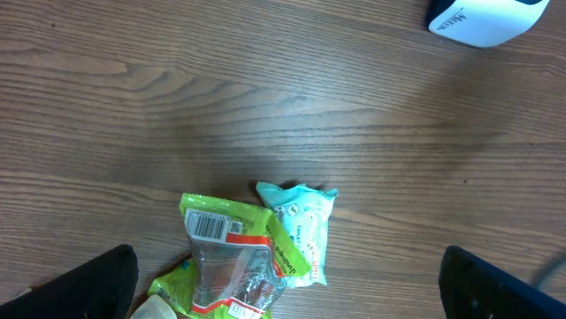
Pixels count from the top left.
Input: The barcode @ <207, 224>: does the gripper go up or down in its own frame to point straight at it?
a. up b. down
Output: b.
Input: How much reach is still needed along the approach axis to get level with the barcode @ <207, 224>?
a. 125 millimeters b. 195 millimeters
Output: a.
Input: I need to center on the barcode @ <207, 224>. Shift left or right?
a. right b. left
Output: b.
